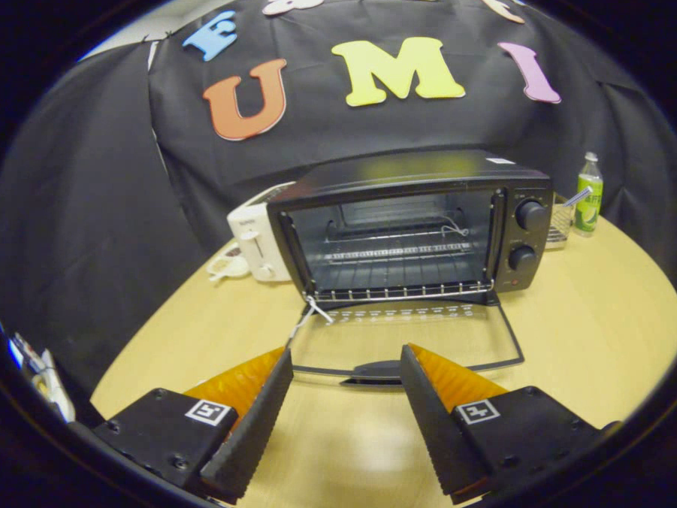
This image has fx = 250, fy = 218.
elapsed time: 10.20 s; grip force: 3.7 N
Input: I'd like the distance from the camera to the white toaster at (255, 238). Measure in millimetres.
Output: 398mm
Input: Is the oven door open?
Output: Yes, it's open.
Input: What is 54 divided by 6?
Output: It's 9.
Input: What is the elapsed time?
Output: The elapsed time is 10.20 s.
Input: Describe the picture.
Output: A two-fingered gripper faces an open black toaster oven on a light wooden table, with colourful letters on a black curtain behind it.
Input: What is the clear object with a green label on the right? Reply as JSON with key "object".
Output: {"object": "bottle"}
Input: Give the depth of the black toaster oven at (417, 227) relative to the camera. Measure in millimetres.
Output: 421mm
